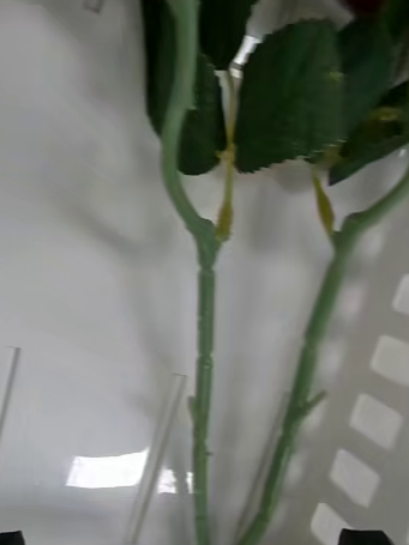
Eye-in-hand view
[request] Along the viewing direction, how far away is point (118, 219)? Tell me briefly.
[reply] 152 mm from the camera.
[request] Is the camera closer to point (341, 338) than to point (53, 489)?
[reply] No
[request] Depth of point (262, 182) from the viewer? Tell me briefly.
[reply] Approximately 170 mm.
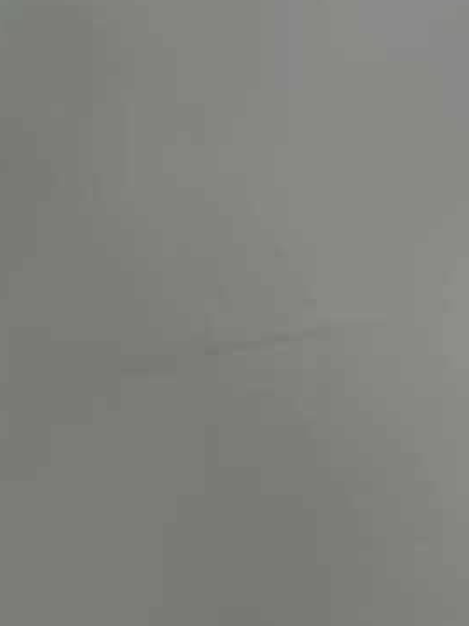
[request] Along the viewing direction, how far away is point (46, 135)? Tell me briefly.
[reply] 500 mm from the camera.
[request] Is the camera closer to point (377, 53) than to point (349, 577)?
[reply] No
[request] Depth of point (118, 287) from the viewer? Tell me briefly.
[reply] Approximately 440 mm.
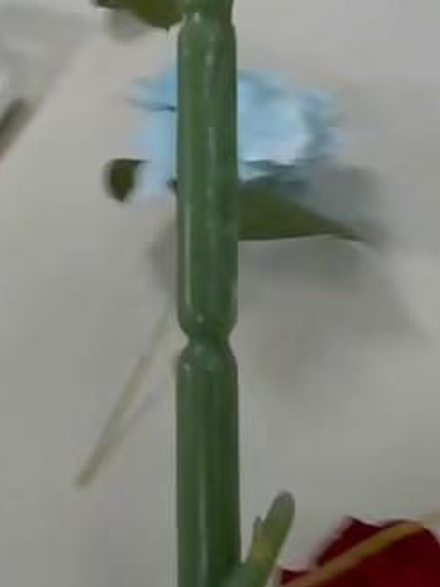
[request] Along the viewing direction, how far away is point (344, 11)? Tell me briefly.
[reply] 523 mm from the camera.
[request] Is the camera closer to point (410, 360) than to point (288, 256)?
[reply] Yes
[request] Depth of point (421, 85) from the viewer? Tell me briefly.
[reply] Approximately 448 mm.
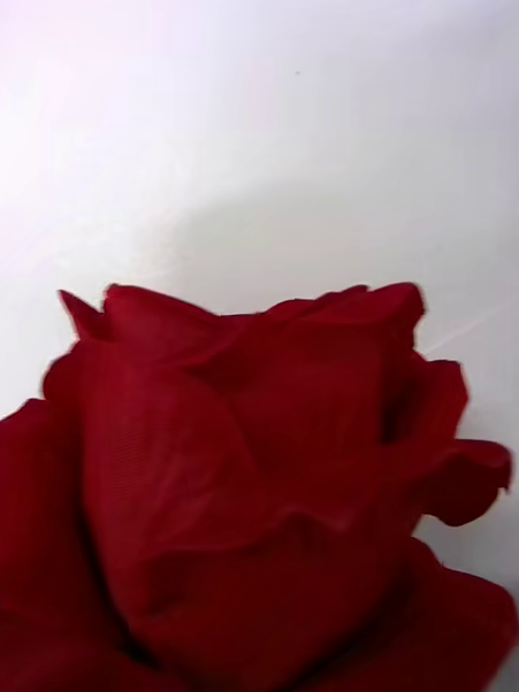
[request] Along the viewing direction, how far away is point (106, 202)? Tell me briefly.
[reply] 126 mm from the camera.
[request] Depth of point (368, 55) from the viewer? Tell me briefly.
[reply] Approximately 121 mm.
